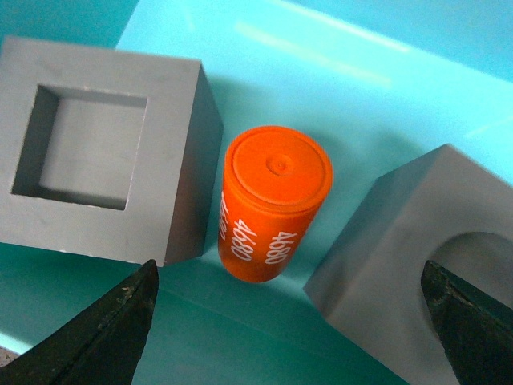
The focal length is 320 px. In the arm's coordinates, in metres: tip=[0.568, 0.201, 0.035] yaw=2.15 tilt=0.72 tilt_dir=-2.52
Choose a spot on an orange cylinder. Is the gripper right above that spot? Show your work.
Orange cylinder: pixel (278, 172)
Where the gripper would land: (277, 265)
Gap right in the picture ≈ -0.001 m
Gap up in the picture ≈ 0.033 m
Picture right, in the arm's axes = (cos(yaw), sin(yaw)) = (cos(2.15), sin(2.15)) = (-0.547, 0.837)
Picture up, in the arm's axes = (-sin(yaw), cos(yaw)) = (-0.837, -0.547)
Move = gap right × picture right + gap up × picture up = -0.001 × (-0.547, 0.837) + 0.033 × (-0.837, -0.547) = (-0.027, -0.019) m
Goal = tip + move = (0.568, 0.201) + (-0.027, -0.019) = (0.541, 0.182) m
Distance to move = √((-0.027)² + (-0.019)²) = 0.033 m
Lined up (within 0.02 m)? 0.033 ≥ 0.02, so no
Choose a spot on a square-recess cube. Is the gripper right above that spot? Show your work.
Square-recess cube: pixel (111, 134)
Where the gripper would land: (277, 265)
Gap right in the picture ≈ -0.075 m
Gap up in the picture ≈ 0.056 m
Picture right, in the arm's axes = (cos(yaw), sin(yaw)) = (cos(2.15), sin(2.15)) = (-0.547, 0.837)
Picture up, in the arm's axes = (-sin(yaw), cos(yaw)) = (-0.837, -0.547)
Move = gap right × picture right + gap up × picture up = -0.075 × (-0.547, 0.837) + 0.056 × (-0.837, -0.547) = (-0.006, -0.093) m
Goal = tip + move = (0.568, 0.201) + (-0.006, -0.093) = (0.562, 0.108) m
Distance to move = √((-0.006)² + (-0.093)²) = 0.093 m
Lined up (within 0.02 m)? 0.093 ≥ 0.02, so no
